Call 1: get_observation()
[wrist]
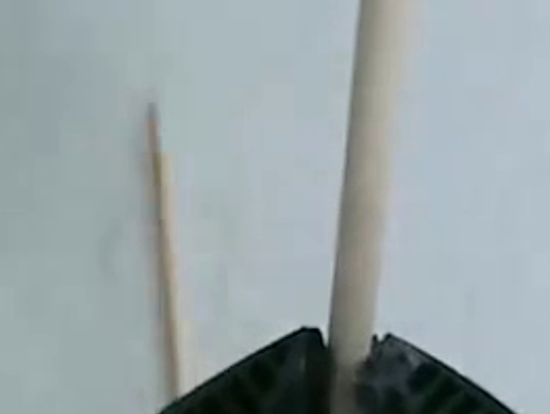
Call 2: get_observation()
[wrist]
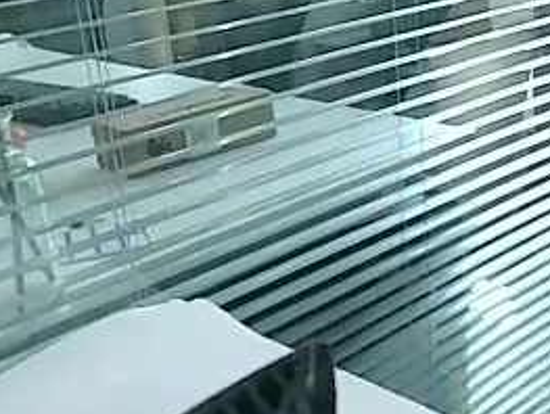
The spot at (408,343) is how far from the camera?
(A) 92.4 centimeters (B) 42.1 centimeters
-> A
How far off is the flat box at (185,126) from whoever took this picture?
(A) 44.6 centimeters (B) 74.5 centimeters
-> B
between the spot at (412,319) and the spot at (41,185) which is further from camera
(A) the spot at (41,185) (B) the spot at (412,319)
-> B
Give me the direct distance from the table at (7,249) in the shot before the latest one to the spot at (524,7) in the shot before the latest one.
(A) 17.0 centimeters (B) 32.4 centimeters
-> A
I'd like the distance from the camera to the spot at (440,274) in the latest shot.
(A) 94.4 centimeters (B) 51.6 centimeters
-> A
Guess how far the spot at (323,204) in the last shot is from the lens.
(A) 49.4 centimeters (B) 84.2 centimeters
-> B
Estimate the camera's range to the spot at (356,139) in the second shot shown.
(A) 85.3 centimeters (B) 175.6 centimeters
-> A
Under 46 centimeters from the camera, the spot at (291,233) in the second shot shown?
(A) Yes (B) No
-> B
